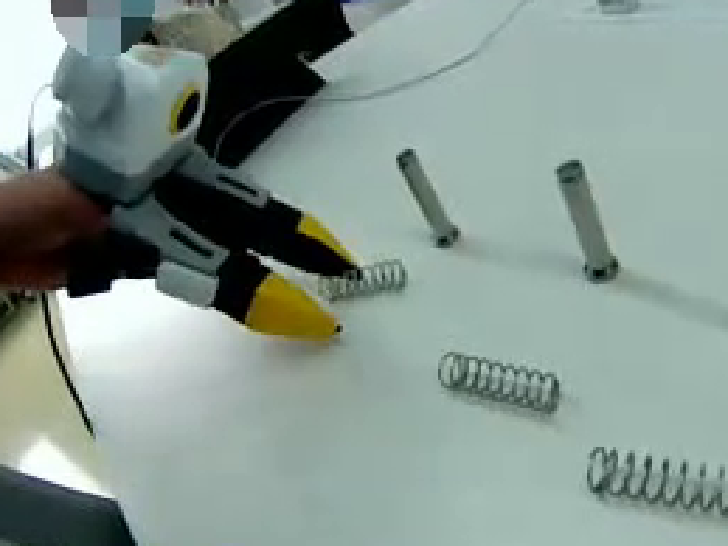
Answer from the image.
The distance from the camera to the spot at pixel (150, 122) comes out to 0.263 m.
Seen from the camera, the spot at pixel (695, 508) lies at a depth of 0.152 m.
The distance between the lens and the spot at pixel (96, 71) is 0.241 m.
